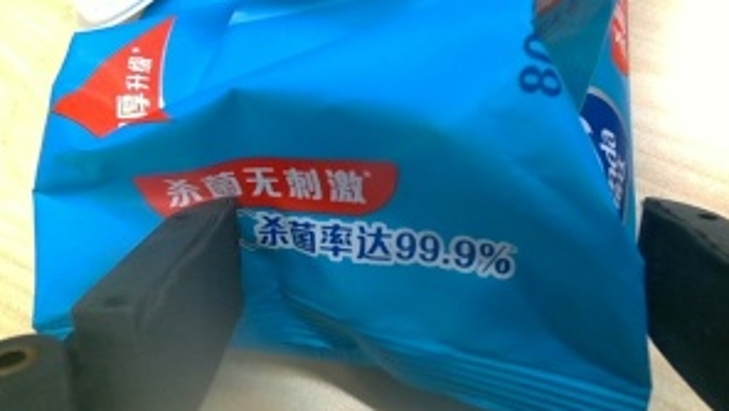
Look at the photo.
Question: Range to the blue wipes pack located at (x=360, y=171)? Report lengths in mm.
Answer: About 70 millimetres from the camera.

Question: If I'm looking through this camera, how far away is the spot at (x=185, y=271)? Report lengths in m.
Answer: It's about 0.072 metres away.

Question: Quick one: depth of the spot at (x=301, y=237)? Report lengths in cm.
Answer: Maybe 8.0 centimetres.

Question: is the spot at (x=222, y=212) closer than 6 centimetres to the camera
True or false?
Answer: False

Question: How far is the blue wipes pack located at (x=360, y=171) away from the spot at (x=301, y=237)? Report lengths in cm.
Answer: Just about 1.6 centimetres.

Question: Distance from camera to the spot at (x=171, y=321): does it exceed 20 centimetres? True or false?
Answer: False

